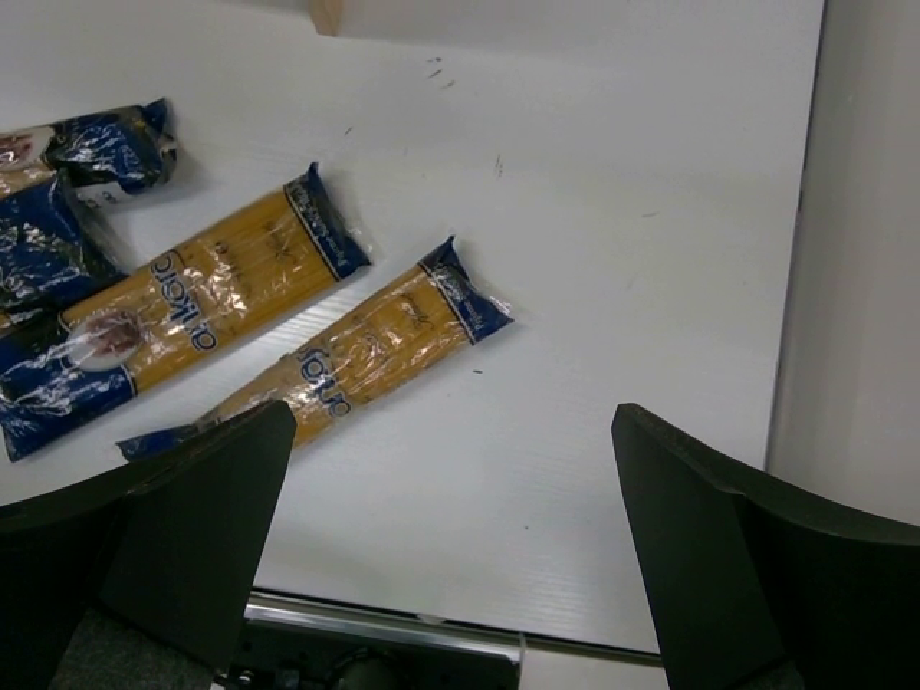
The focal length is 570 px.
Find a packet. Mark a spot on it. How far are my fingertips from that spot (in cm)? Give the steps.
Where the fingertips would meet: pixel (450, 413), depth ≈ 14.9 cm
Packet: pixel (75, 365), depth ≈ 39.0 cm
Ahead = object depth - fingertip depth = 39.0 - 14.9 = 24.1 cm
Right of the fingertips ≈ -27.2 cm
Down from the fingertips ≈ -0.2 cm
Total distance = √(ahead² + right² + down²) = √(24.1² + (-27.2)² + (-0.2)²) = 36.3 cm
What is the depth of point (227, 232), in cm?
40.0
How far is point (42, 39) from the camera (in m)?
0.432
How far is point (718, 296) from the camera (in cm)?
43.3
